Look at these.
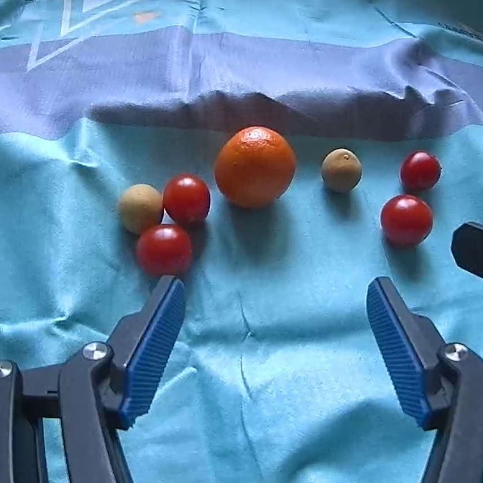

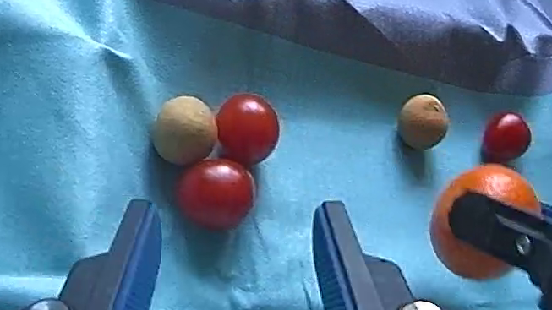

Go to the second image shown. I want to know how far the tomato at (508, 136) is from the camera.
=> 259 mm
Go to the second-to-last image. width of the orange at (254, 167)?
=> 45 mm
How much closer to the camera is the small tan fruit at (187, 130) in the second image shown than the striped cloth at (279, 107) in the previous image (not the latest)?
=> 29 mm
